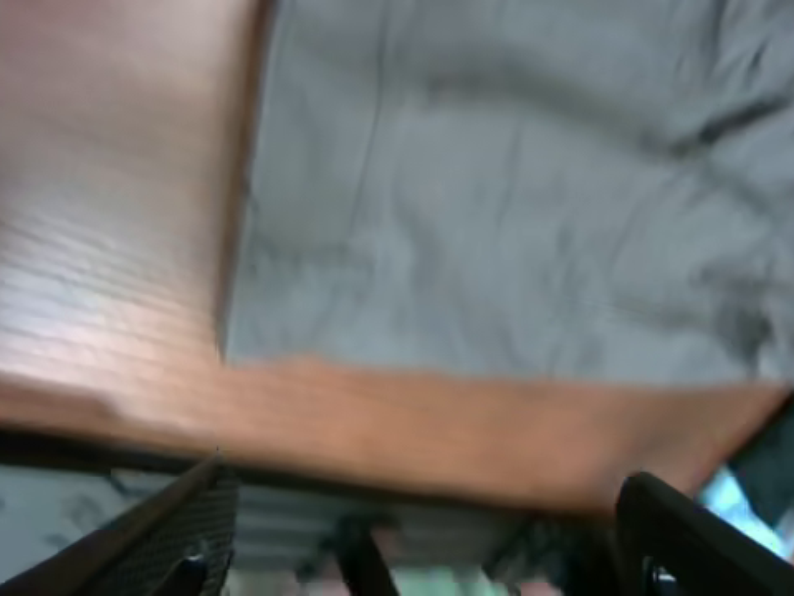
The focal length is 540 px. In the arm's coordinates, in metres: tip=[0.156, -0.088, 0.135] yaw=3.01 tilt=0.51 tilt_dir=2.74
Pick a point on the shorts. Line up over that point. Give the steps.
Shorts: pixel (561, 182)
Going straight down, the gripper lands at: (244, 197)
Gap right in the picture ≈ 0.153 m
Gap up in the picture ≈ -0.020 m, after correcting for the viewing angle (in raw pixels, the point is above the landing spot)
Picture right, in the arm's axes = (cos(yaw), sin(yaw)) = (cos(3.01), sin(3.01)) = (-0.991, 0.131)
Picture up, in the arm's axes = (-sin(yaw), cos(yaw)) = (-0.131, -0.991)
Move = gap right × picture right + gap up × picture up = 0.153 × (-0.991, 0.131) + (-0.020) × (-0.131, -0.991) = (-0.149, 0.040) m
New position = tip + move = (0.156, -0.088) + (-0.149, 0.040) = (0.007, -0.048) m
Distance to move = √((-0.149)² + 0.040²) = 0.154 m
Already lined up (within 0.02 m)? 0.154 ≥ 0.02, so no
